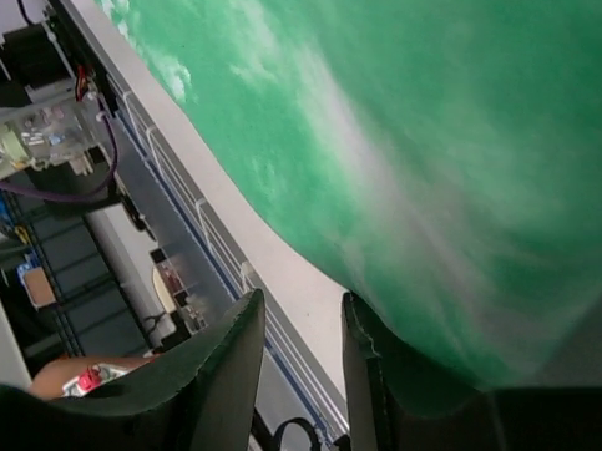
**What is the distance between the camera and the point at (23, 375)? Measure in m.**
~2.57m

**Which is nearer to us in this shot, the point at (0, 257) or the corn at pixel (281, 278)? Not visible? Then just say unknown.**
unknown

**At which pixel can you see the cloth, and how far away, in m? Not visible? Then just say unknown.**
(449, 107), 0.08m

**Estimate the true distance between the point at (330, 178) and the point at (286, 229). Measure in m.**
~0.04m

